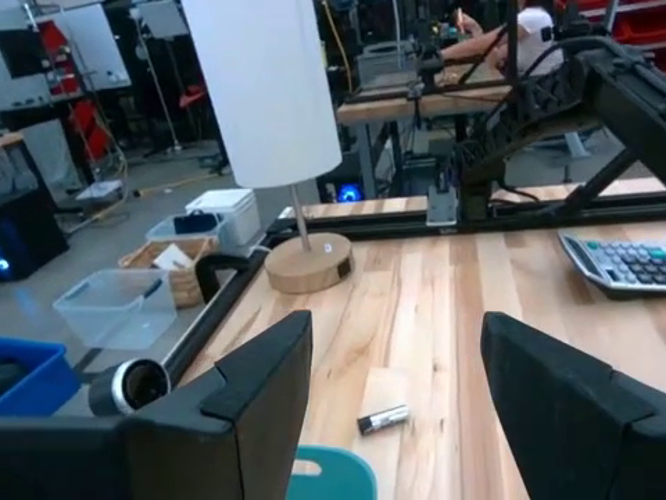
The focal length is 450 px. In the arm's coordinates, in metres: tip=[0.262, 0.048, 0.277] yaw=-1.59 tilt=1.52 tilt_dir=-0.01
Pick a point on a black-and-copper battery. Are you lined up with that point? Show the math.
Black-and-copper battery: pixel (375, 422)
Where the gripper would land if it went straight down: below the image
Offset right in the image ≈ -0.043 m
Offset up in the image ≈ 0.237 m
Image right, in the arm's axes = (cos(yaw), sin(yaw)) = (cos(-1.59), sin(-1.59)) = (-0.019, -1.000)
Image up, in the arm's axes = (-sin(yaw), cos(yaw)) = (1.000, -0.019)
Move = offset right × image right + offset up × image up = -0.043 × (-0.019, -1.000) + 0.237 × (1.000, -0.019) = (0.238, 0.038) m
New position = tip + move = (0.262, 0.048) + (0.238, 0.038) = (0.500, 0.086) m
Distance to move = √(0.238² + 0.038²) = 0.241 m
Lined up (within 0.02 m)? 0.241 ≥ 0.02, so no
